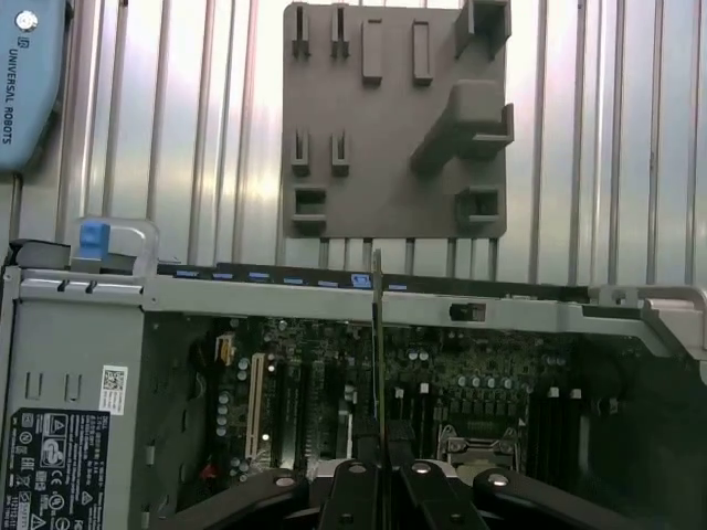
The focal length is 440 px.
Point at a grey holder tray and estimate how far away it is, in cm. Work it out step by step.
Position in the image: (399, 116)
Edge pixels: (283, 121), (512, 118)
Size in pixels = √((512 - 283)² + (121 - 118)²) = 229 px
Real size ≈ 20.1 cm
Distance from the camera = focal length · real size / size in pixels = 440 · 20.1 / 229 = 38.6 cm
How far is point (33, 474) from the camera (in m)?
0.224
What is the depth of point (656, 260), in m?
0.419
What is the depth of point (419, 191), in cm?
40.3
